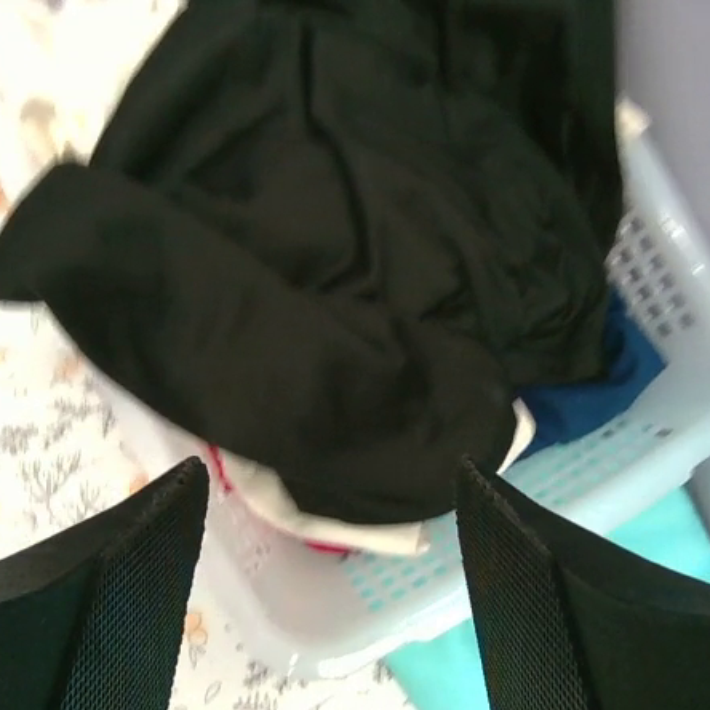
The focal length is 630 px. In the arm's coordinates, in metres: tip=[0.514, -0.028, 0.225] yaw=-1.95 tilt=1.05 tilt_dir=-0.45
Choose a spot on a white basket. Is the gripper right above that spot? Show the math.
White basket: at (319, 614)
Going straight down, the gripper lands at: (300, 482)
Gap right in the picture ≈ 0.010 m
Gap up in the picture ≈ -0.055 m
Picture right, in the arm's axes = (cos(yaw), sin(yaw)) = (cos(-1.95), sin(-1.95)) = (-0.370, -0.929)
Picture up, in the arm's axes = (-sin(yaw), cos(yaw)) = (0.929, -0.370)
Move = gap right * picture right + gap up * picture up = 0.010 * (-0.370, -0.929) + (-0.055) * (0.929, -0.370) = (-0.055, 0.011) m
Goal = tip + move = (0.514, -0.028) + (-0.055, 0.011) = (0.459, -0.017) m
Length of the move = sqrt((-0.055)^2 + 0.011^2) = 0.056 m
Lined up (within 0.02 m)? 0.056 >= 0.02, so no
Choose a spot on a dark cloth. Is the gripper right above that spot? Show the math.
Dark cloth: at (331, 231)
Going straight down, the gripper lands at: (300, 482)
Gap right in the picture ≈ 0.011 m
Gap up in the picture ≈ 0.102 m
Picture right, in the arm's axes = (cos(yaw), sin(yaw)) = (cos(-1.95), sin(-1.95)) = (-0.370, -0.929)
Picture up, in the arm's axes = (-sin(yaw), cos(yaw)) = (0.929, -0.370)
Move = gap right * picture right + gap up * picture up = 0.011 * (-0.370, -0.929) + 0.102 * (0.929, -0.370) = (0.091, -0.048) m
Goal = tip + move = (0.514, -0.028) + (0.091, -0.048) = (0.605, -0.076) m
Length of the move = sqrt(0.091^2 + (-0.048)^2) = 0.103 m
Lined up (within 0.02 m)? 0.103 >= 0.02, so no
